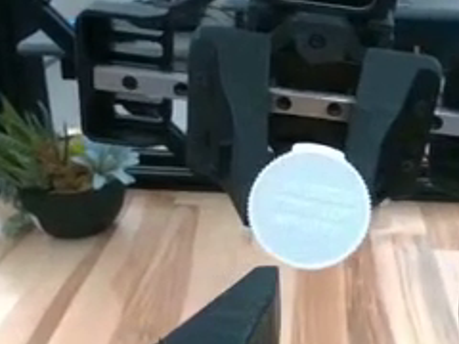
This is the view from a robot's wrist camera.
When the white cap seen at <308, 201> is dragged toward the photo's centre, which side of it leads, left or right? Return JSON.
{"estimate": "left"}
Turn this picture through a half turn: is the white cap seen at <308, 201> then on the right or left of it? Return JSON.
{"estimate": "left"}
